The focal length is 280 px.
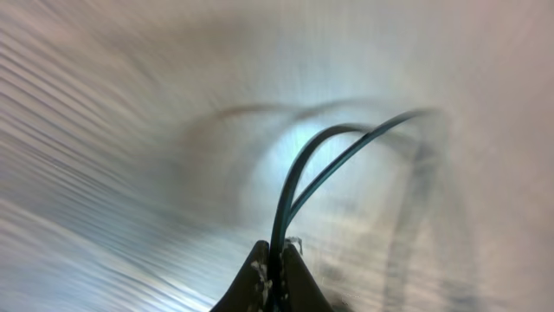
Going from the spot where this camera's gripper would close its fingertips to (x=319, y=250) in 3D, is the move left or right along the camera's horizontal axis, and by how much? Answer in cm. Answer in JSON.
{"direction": "right", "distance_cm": 3.4}

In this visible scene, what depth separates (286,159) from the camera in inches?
8.10

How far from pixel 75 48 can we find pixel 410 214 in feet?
0.876

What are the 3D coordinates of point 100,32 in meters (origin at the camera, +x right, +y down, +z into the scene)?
(-0.112, -0.078, 0.176)

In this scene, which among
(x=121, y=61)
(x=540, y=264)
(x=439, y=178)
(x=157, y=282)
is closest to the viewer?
(x=121, y=61)

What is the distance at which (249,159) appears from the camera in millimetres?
202

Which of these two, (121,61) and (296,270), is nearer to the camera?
(296,270)

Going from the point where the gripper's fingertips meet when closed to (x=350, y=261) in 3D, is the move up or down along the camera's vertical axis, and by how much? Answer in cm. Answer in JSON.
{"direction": "down", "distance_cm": 5.0}

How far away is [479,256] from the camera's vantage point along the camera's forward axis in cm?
24.4

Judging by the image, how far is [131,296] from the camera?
20.3cm

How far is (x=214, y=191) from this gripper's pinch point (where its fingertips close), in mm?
116

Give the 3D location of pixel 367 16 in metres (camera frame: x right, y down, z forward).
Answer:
(0.064, -0.100, 0.200)

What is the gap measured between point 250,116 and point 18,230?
172 mm

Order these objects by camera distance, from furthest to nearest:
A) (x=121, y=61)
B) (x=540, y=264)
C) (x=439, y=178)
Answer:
(x=540, y=264)
(x=439, y=178)
(x=121, y=61)

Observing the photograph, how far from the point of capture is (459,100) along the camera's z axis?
0.220 meters

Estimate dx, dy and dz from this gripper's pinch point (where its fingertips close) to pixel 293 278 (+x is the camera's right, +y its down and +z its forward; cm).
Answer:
(0.5, -0.5, -2.8)

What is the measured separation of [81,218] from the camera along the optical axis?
191 mm

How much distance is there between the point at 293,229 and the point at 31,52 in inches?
8.17

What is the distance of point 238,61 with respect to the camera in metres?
0.191

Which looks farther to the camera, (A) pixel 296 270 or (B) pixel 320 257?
(B) pixel 320 257

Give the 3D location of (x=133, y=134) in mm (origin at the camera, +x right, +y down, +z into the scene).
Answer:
(-97, -15, 188)

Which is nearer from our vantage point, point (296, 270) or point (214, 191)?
point (296, 270)

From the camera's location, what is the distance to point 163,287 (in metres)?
0.206

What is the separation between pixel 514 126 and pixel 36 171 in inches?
14.13

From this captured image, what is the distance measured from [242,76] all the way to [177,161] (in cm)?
7.4

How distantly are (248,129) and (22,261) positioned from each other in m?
0.178

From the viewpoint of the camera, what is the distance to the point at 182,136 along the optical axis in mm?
193
